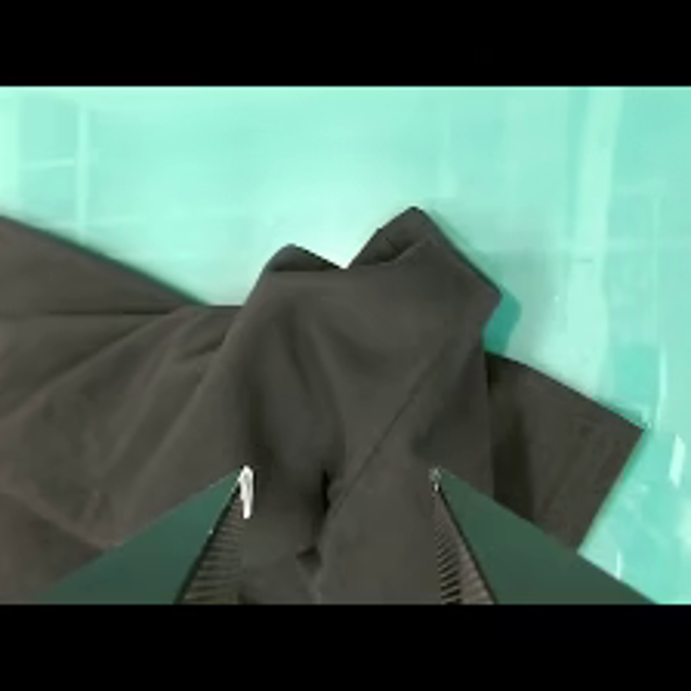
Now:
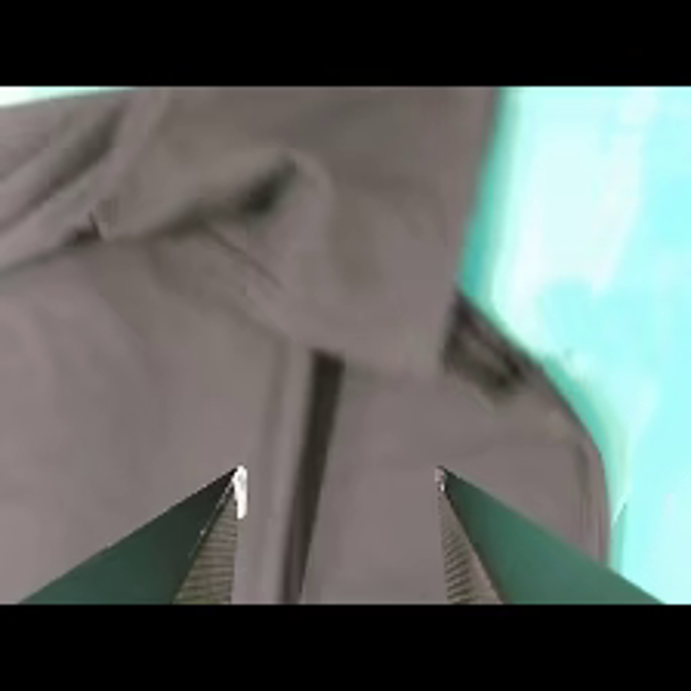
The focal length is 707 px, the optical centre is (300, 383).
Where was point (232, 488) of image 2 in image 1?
on the gripper
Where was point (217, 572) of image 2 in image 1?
on the gripper
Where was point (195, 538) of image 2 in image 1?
on the gripper
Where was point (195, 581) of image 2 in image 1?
on the gripper
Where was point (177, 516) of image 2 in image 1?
on the gripper
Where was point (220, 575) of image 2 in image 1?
on the gripper
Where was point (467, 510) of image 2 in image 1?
on the gripper
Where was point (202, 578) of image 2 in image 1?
on the gripper
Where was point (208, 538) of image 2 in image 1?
on the gripper
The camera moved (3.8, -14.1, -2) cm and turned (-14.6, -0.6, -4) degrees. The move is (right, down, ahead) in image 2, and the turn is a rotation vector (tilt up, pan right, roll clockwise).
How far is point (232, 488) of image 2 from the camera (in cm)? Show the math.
Same point in image 1: it moves with the camera, so can't triangulate
Depth by eye ~ 15.5 cm
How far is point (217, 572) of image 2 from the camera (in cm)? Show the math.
Same point in image 1: it moves with the camera, so can't triangulate
Depth by eye ~ 14.5 cm
